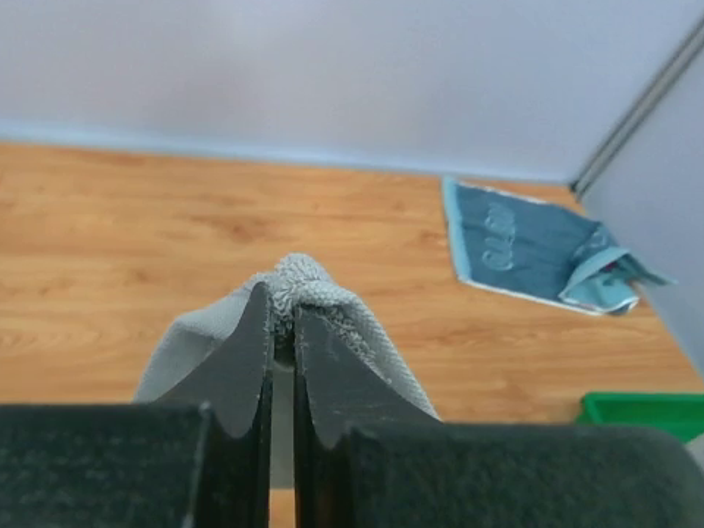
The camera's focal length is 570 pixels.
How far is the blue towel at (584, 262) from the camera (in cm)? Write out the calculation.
Actual span ≈ 35.3 cm
Edge pixels: (449, 229), (667, 283)
Apparent span = sqrt((667 - 449)^2 + (283 - 229)^2) = 225 px
Depth = focal length * actual span / apparent span = 570 * 35.3 / 225 = 89.4 cm
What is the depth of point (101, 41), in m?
0.771
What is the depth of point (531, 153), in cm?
107.7
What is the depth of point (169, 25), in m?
0.772
